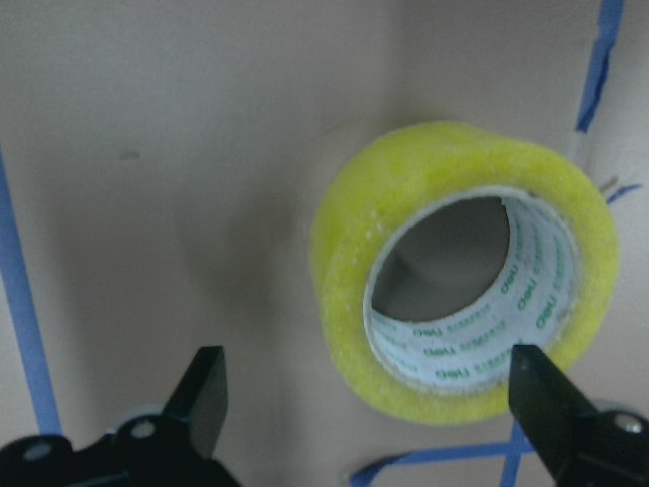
the spot at (603, 202) camera depth (centimeters) = 16.3
farther target (the spot at (373, 387), the spot at (254, 372)) = spot at (254, 372)
camera depth of the spot at (283, 288) (centimeters) = 21.1
the spot at (82, 263) distance to camera (centimeters) = 19.4
lens-to-spot at (250, 51) distance (centimeters) = 17.4
the spot at (373, 387)–the spot at (603, 202) distance (centimeters) = 10.4
